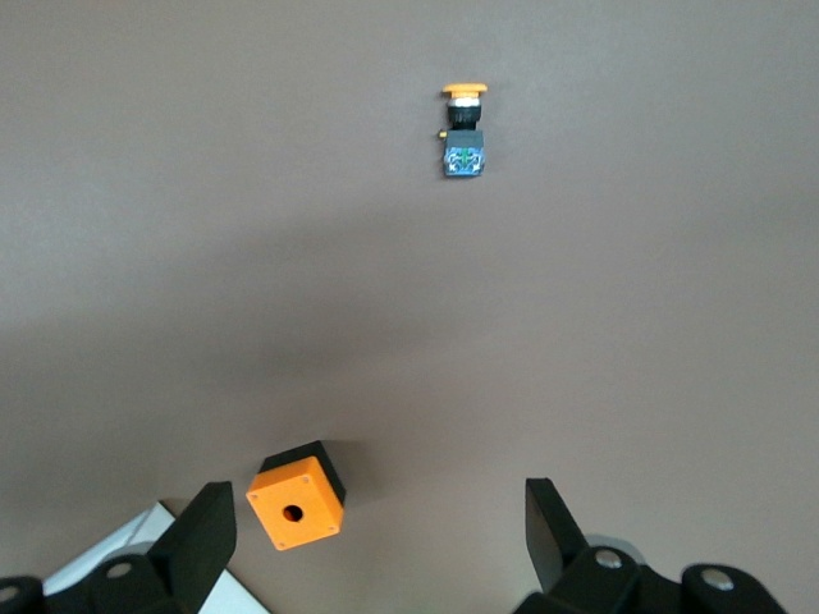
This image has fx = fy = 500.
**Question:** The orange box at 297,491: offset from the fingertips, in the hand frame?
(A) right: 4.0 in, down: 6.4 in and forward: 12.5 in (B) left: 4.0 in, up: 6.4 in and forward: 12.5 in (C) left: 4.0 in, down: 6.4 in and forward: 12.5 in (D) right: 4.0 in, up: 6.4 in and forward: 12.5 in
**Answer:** C

